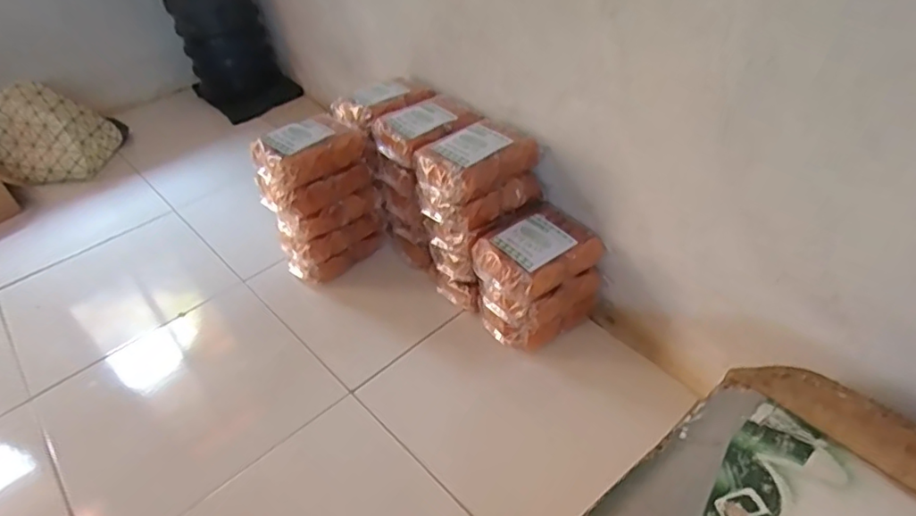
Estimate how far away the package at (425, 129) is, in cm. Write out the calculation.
Opposite edges: (380, 153), (456, 99)
Real size ≈ 16.7 cm
Apparent size = sqrt((456 - 380)^2 + (153 - 99)^2) = 93 px
Focal length ≈ 560 px
Depth = focal length * real size / apparent size = 560 * 16.7 / 93 = 100.6 cm
